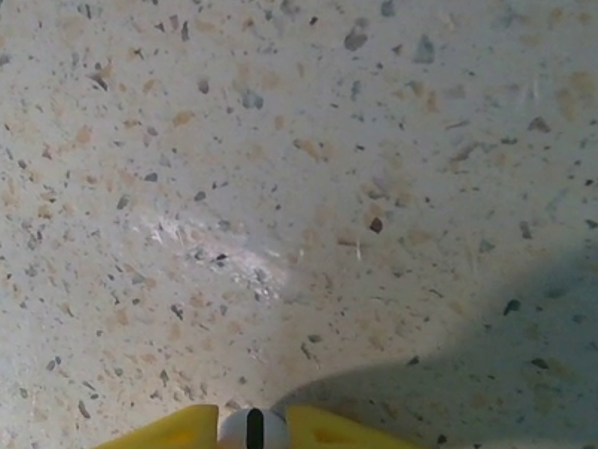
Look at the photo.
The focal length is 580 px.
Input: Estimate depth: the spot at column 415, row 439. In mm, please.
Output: ~95 mm
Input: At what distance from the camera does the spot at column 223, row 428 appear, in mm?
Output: ~96 mm
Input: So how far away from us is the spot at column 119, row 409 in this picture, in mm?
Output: ~116 mm
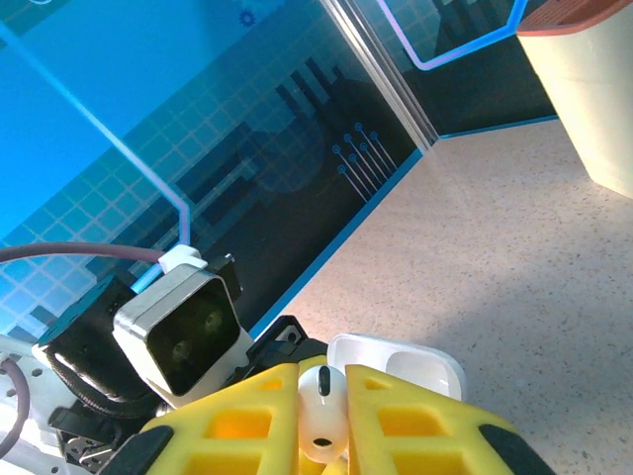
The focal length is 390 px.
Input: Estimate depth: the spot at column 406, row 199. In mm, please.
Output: ~738 mm
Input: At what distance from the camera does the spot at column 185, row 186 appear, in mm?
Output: ~698 mm
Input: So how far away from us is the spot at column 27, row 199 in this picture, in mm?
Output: ~600 mm
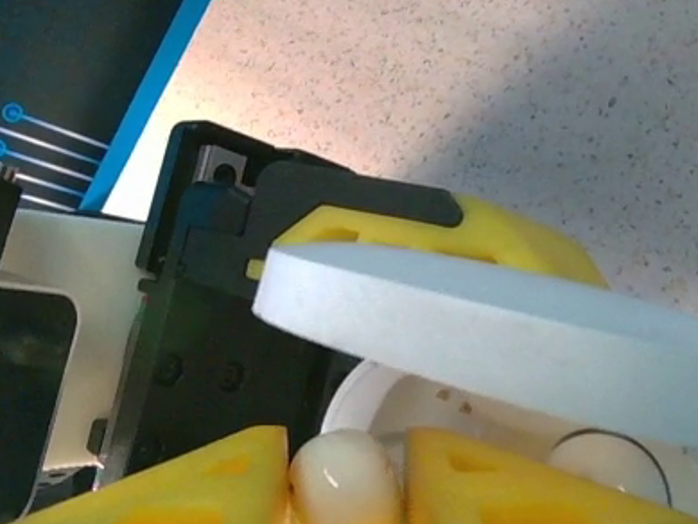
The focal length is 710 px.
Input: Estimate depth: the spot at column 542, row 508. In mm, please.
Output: ~73 mm
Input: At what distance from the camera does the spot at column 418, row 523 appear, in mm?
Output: ~82 mm
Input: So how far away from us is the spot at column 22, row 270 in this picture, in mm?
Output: ~132 mm
